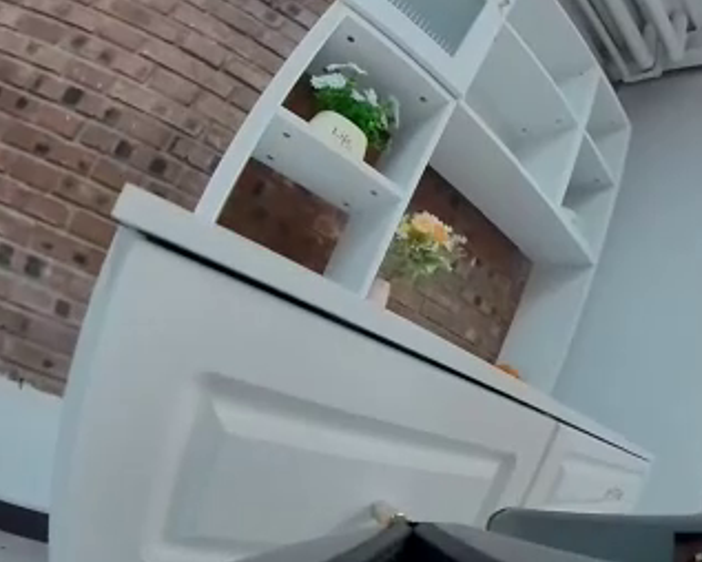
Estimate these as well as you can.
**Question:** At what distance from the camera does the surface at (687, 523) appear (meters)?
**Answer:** I'd say 0.057 meters.

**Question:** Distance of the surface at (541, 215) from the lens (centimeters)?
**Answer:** 87.3 centimeters from the camera.

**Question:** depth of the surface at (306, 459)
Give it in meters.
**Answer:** I'd estimate 0.181 meters.

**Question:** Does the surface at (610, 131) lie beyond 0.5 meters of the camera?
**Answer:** yes

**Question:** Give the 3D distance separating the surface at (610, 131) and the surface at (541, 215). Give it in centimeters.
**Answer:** ~67.5 centimeters

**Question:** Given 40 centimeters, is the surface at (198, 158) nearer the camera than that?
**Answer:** no

